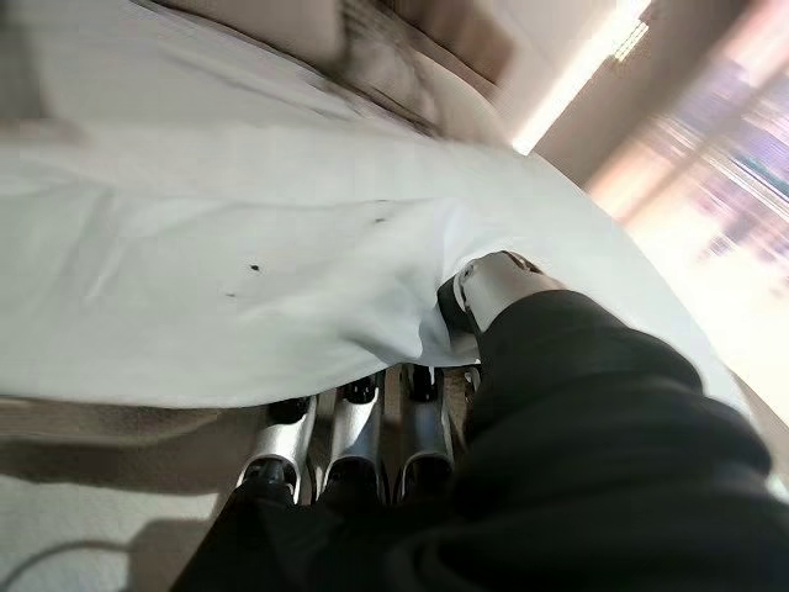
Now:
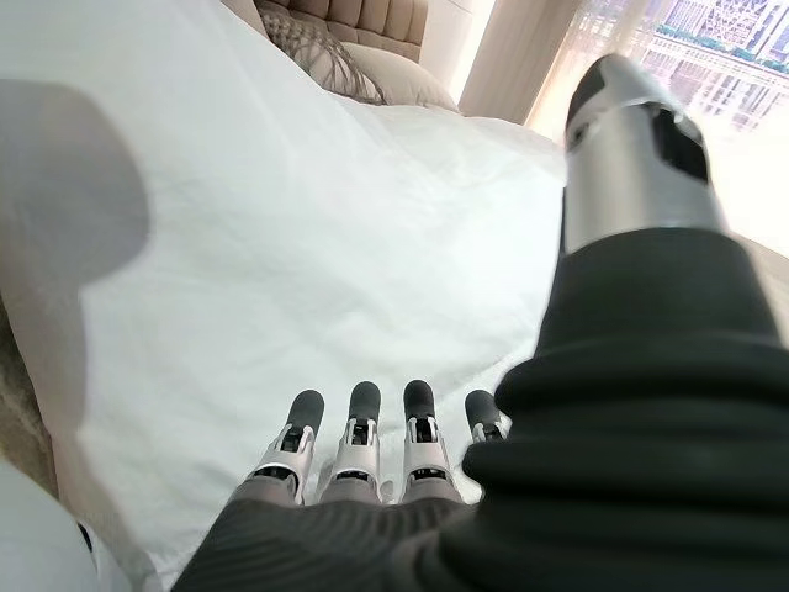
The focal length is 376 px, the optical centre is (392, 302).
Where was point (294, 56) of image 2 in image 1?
[357, 42]
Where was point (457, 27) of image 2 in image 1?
[542, 85]
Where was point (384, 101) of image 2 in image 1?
[440, 126]
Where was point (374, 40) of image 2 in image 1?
[453, 63]
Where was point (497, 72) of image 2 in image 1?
[565, 142]
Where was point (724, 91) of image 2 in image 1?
[788, 242]
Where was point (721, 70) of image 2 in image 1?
out of view
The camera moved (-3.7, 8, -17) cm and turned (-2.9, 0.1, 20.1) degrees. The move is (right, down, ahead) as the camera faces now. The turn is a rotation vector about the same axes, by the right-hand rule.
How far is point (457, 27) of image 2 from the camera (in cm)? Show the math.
Same point in image 1: (542, 85)
Lens distortion: small
Without the rotation = (542, 85) rotated by (2.9, -0.1, -20.1) degrees = (457, 19)
Shift in y = 19 - 27 = -8 px, too small to triangulate
Depth by eye ≈ 244.4 cm
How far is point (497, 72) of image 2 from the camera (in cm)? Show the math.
Same point in image 1: (565, 142)
Lens distortion: small
Without the rotation = (565, 142) rotated by (2.9, -0.1, -20.1) degrees = (498, 68)
Shift in y = 68 - 72 = -4 px, too small to triangulate
Depth by eye ≈ 274.3 cm
